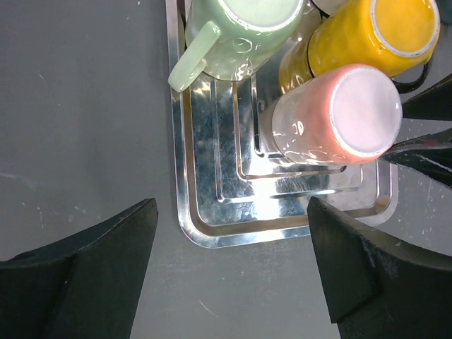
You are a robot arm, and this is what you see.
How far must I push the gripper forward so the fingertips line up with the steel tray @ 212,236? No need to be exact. roughly 43 mm
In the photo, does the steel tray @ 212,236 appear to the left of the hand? yes
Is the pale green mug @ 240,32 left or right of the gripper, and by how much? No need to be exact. 6 mm right
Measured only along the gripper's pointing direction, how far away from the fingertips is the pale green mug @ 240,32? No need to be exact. roughly 118 mm
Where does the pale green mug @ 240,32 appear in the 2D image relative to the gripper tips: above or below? above
